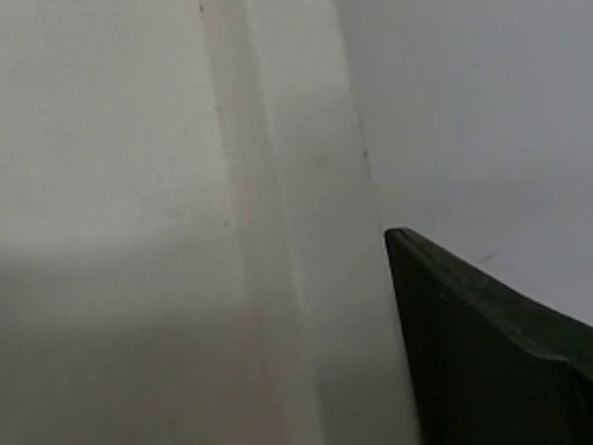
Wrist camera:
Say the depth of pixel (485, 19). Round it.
44 centimeters, roughly.
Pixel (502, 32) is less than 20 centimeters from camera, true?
no
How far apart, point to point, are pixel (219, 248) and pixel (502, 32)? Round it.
They're about 33 centimeters apart.
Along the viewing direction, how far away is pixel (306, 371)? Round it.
Roughly 12 centimeters from the viewpoint.
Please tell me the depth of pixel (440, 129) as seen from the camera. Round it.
Depth: 43 centimeters.
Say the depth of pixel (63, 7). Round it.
Close to 15 centimeters.
